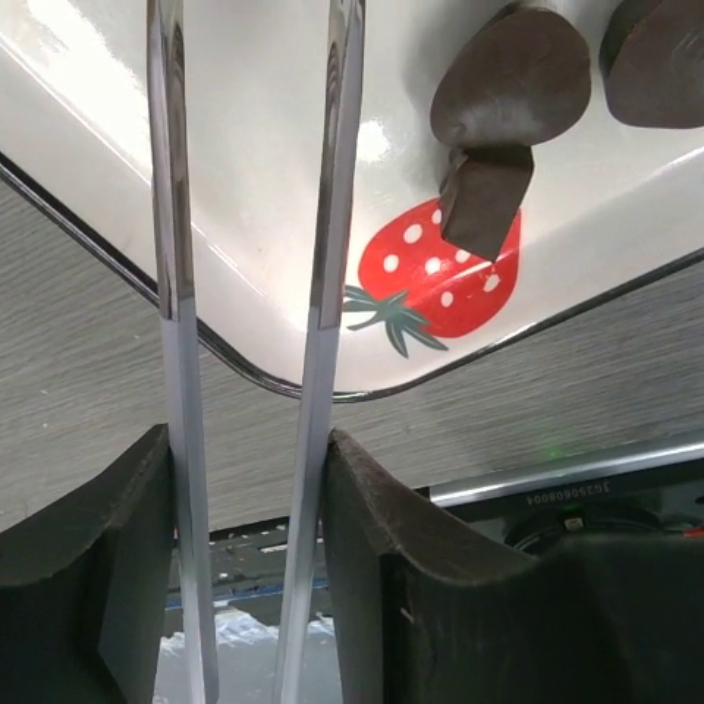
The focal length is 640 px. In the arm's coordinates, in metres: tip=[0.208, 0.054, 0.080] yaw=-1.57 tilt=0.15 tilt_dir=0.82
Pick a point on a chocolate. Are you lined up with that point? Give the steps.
Chocolate: at (693, 50)
Where the gripper would land: (272, 264)
Gap right in the picture ≈ 0.086 m
Gap up in the picture ≈ 0.073 m
Picture right, in the arm's axes = (cos(yaw), sin(yaw)) = (cos(-1.57), sin(-1.57)) = (0.001, -1.000)
Picture up, in the arm's axes = (-sin(yaw), cos(yaw)) = (1.000, 0.001)
Move = gap right * picture right + gap up * picture up = 0.086 * (0.001, -1.000) + 0.073 * (1.000, 0.001) = (0.073, -0.086) m
New position = tip + move = (0.208, 0.054) + (0.073, -0.086) = (0.281, -0.032) m
Length of the move = sqrt(0.073^2 + (-0.086)^2) = 0.113 m
Lined up (within 0.02 m)? 0.113 >= 0.02, so no
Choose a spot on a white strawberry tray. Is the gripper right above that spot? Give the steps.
White strawberry tray: at (644, 197)
Where the gripper would land: (272, 264)
Gap right in the picture ≈ 0.100 m
Gap up in the picture ≈ 0.031 m
Picture right, in the arm's axes = (cos(yaw), sin(yaw)) = (cos(-1.57), sin(-1.57)) = (0.001, -1.000)
Picture up, in the arm's axes = (-sin(yaw), cos(yaw)) = (1.000, 0.001)
Move = gap right * picture right + gap up * picture up = 0.100 * (0.001, -1.000) + 0.031 * (1.000, 0.001) = (0.031, -0.100) m
New position = tip + move = (0.208, 0.054) + (0.031, -0.100) = (0.239, -0.046) m
Length of the move = sqrt(0.031^2 + (-0.100)^2) = 0.105 m
Lined up (within 0.02 m)? 0.105 >= 0.02, so no
